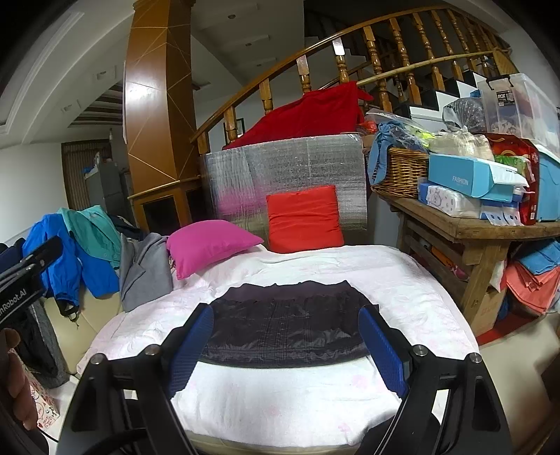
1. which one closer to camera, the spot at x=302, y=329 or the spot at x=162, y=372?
The spot at x=162, y=372 is nearer the lens.
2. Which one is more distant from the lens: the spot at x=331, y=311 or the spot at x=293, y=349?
The spot at x=331, y=311 is the farther one.
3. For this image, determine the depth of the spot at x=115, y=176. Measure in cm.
About 355.5 cm.
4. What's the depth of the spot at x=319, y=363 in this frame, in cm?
42.2 cm, roughly.
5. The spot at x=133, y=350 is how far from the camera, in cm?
About 51.7 cm from the camera.
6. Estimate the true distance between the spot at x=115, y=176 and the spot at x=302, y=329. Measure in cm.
roughly 520.6 cm
